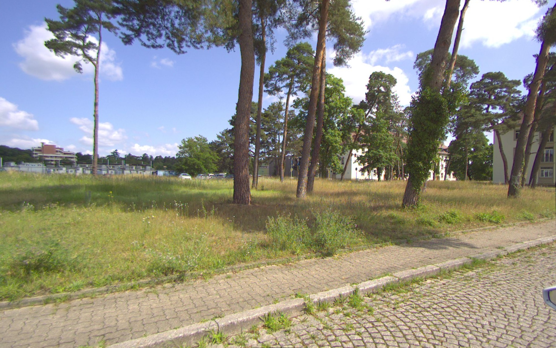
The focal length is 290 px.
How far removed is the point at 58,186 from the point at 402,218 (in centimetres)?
1817

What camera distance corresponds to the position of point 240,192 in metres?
10.9

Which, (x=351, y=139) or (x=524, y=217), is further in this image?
(x=351, y=139)

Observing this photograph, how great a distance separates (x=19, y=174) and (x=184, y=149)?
48.3 m

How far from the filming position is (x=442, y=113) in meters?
9.30

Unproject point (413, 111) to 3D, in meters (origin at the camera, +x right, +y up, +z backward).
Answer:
(4.65, 2.17, -9.96)

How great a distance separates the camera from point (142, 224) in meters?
5.96

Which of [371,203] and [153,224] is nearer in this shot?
[153,224]

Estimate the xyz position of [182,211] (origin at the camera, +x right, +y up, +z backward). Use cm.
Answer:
(-308, -107, -905)

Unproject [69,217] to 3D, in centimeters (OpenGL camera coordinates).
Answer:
(-509, -97, -687)

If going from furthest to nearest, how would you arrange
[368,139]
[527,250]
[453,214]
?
1. [368,139]
2. [453,214]
3. [527,250]

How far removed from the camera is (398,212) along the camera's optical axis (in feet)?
31.1

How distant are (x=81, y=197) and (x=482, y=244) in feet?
46.2

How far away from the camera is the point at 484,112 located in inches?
1751

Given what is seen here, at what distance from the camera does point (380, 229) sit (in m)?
7.21

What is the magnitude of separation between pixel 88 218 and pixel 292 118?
1752 inches

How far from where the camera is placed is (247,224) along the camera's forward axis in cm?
714

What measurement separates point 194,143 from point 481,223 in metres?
64.2

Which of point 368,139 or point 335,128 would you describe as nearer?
point 335,128

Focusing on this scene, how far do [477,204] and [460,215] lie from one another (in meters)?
2.83

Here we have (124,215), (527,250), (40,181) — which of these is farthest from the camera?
(40,181)

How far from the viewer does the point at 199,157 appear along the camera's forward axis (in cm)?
6576

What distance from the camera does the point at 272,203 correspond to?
11219 mm
